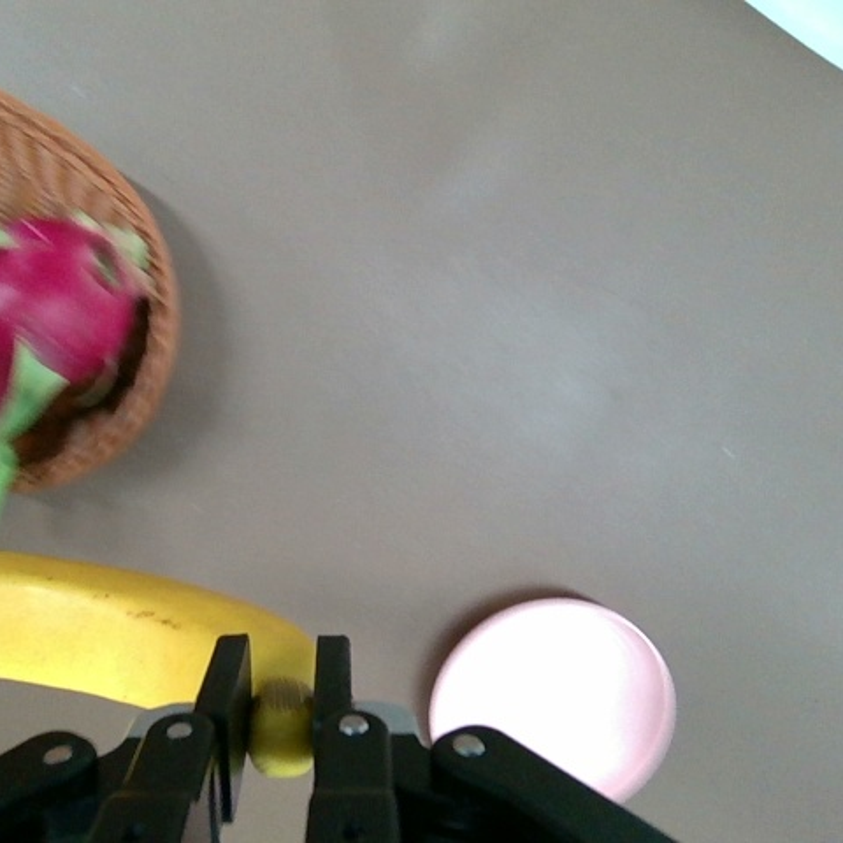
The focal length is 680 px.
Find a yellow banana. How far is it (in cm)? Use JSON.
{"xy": [115, 633], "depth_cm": 18.7}
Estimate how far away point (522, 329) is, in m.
0.514
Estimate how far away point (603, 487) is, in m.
0.538
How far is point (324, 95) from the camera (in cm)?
47.9
